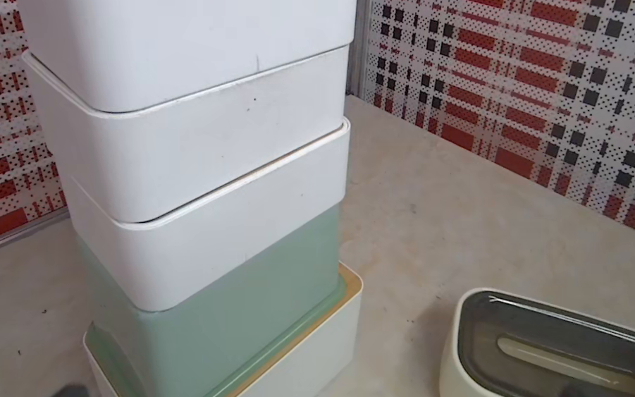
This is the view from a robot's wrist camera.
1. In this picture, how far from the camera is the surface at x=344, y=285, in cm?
Its depth is about 43.4 cm.
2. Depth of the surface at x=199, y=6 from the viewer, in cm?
I'd say 21.4 cm.
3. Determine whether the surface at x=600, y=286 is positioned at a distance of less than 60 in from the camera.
Yes
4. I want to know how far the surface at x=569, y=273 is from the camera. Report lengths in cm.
Maybe 60.5 cm.
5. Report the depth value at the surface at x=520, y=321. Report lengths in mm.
I'd estimate 459 mm.
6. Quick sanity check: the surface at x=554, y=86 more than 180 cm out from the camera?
No
